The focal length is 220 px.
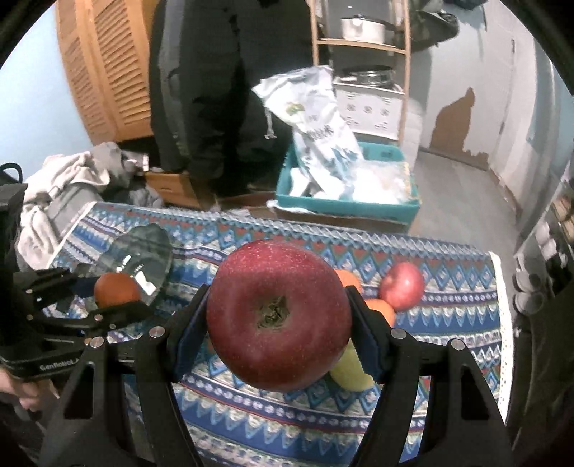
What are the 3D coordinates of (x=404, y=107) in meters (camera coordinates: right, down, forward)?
(0.386, -0.377, 0.513)

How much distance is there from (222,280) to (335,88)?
0.67 meters

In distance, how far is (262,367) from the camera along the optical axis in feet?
0.24

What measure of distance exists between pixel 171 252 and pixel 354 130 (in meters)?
0.63

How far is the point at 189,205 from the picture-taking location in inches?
39.66

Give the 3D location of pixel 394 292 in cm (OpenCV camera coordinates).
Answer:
(15.9, 8.2, 26.5)

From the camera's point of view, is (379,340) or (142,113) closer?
(379,340)

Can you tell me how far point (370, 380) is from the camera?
0.20 meters

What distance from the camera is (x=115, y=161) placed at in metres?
0.74

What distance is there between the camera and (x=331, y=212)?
504mm

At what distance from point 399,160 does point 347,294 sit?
63.5 cm

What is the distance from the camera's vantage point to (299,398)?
9.12 inches

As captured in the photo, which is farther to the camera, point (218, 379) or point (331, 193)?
point (331, 193)

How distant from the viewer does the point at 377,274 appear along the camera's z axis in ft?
1.10

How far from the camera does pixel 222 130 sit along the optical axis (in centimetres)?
57.6

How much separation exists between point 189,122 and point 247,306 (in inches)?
22.99

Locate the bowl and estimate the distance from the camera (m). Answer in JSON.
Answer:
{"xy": [140, 251], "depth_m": 0.424}

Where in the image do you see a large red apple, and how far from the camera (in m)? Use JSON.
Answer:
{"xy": [278, 325], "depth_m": 0.077}

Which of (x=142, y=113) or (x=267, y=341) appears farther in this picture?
(x=142, y=113)
